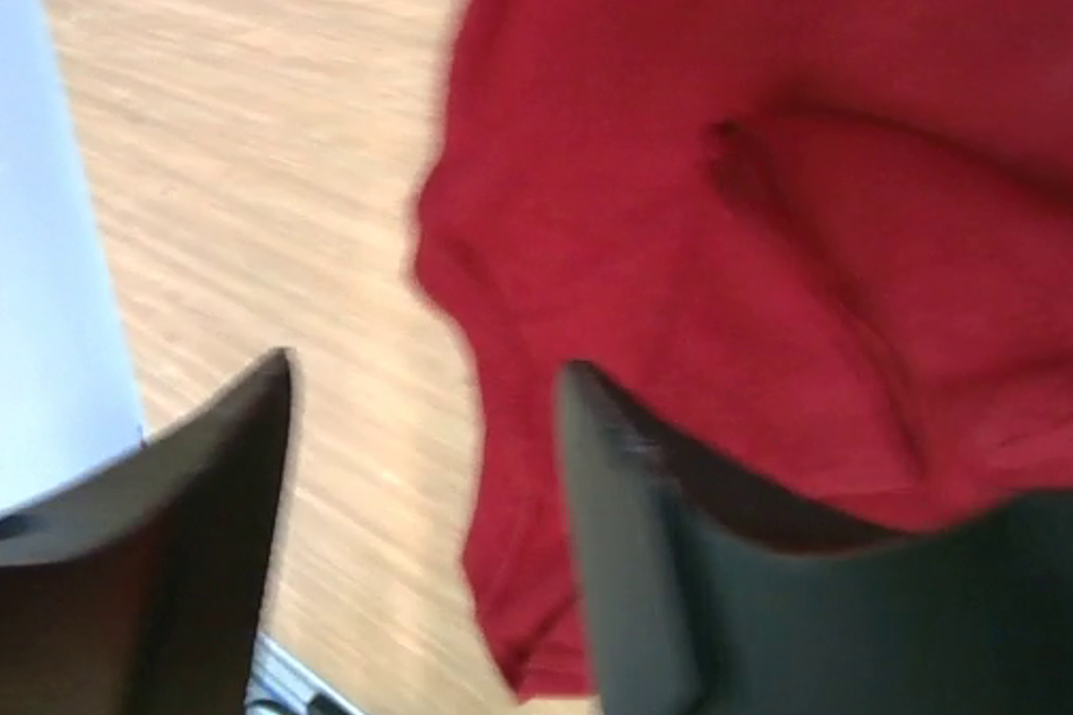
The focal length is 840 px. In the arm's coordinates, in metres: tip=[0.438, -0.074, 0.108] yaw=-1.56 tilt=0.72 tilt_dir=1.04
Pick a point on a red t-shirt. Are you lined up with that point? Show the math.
Red t-shirt: pixel (783, 161)
Spot straight below the gripper: (659, 195)
Error right in the picture ≈ 0.029 m
Error up in the picture ≈ 0.018 m
Picture right, in the arm's axes = (cos(yaw), sin(yaw)) = (cos(-1.56), sin(-1.56)) = (0.011, -1.000)
Picture up, in the arm's axes = (-sin(yaw), cos(yaw)) = (1.000, 0.011)
Move = error right × picture right + error up × picture up = 0.029 × (0.011, -1.000) + 0.018 × (1.000, 0.011) = (0.018, -0.029) m
Goal = tip + move = (0.438, -0.074) + (0.018, -0.029) = (0.456, -0.103) m
Length of the move = √(0.018² + (-0.029)²) = 0.034 m
Lined up (within 0.02 m)? 0.034 ≥ 0.02, so no
